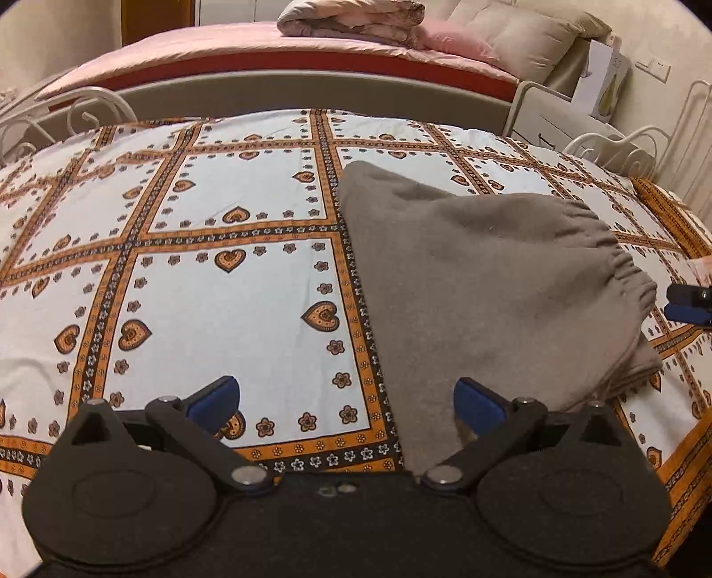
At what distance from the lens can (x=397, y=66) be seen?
0.914 meters

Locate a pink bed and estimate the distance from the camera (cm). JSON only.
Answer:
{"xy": [266, 48], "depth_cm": 79.7}

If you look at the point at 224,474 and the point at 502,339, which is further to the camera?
the point at 502,339

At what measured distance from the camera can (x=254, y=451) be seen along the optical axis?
166mm

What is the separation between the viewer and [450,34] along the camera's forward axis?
0.983 metres

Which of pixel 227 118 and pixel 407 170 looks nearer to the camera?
pixel 407 170

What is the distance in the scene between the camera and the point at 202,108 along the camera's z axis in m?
0.849

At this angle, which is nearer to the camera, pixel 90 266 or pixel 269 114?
pixel 90 266

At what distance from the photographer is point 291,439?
0.174 meters

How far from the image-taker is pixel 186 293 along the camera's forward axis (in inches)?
8.95

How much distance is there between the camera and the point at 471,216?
0.831 feet

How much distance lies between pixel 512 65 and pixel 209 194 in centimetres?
139.4

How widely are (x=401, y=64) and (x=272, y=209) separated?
0.975 meters

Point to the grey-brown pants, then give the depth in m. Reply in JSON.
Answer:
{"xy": [481, 284], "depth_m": 0.224}

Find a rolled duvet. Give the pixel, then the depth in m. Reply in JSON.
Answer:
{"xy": [351, 17], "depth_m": 0.871}

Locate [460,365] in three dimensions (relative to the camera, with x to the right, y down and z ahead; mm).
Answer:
(67, 38, 189)

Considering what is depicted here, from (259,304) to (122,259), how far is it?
0.139 metres

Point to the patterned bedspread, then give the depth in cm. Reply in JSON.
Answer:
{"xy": [187, 284], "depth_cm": 23.3}

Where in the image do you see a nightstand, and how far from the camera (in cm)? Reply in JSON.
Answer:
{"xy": [547, 119], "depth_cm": 88.1}

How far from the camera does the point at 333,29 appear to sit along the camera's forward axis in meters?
0.905

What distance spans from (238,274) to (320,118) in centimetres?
36.6

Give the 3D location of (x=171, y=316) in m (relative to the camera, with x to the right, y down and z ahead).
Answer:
(-0.126, 0.010, 0.213)
